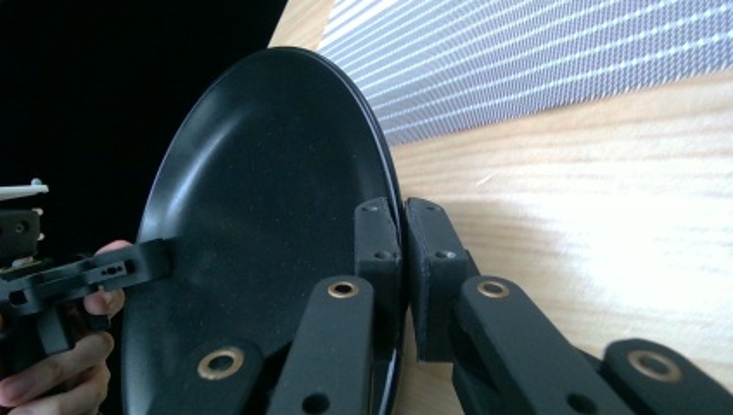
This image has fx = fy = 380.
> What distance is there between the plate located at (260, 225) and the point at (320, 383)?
16.0 centimeters
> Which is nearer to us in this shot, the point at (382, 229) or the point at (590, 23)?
the point at (382, 229)
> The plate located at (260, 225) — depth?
20.0 centimeters
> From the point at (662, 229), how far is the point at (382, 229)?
9.8 centimeters
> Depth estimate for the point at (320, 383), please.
4.9 centimeters
